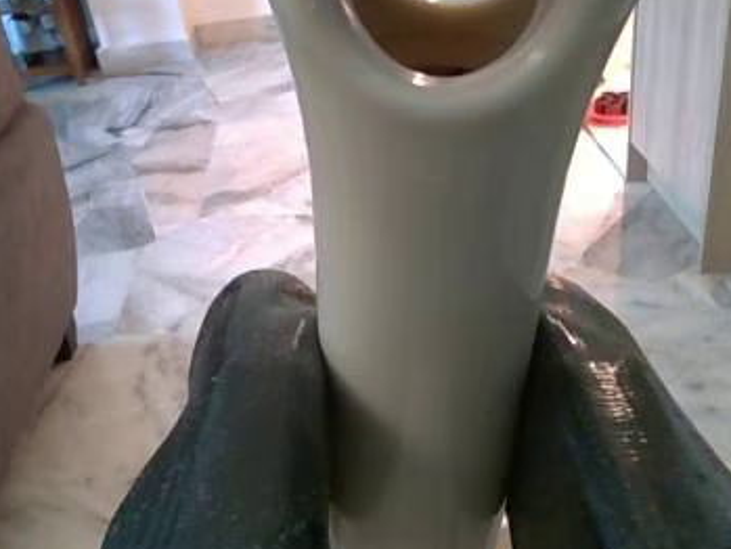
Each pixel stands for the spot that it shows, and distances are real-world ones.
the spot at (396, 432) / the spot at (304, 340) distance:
1.3 centimetres.
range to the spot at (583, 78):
6.7 centimetres.
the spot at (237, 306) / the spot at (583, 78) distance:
4.6 centimetres.
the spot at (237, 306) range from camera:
9.5 centimetres.
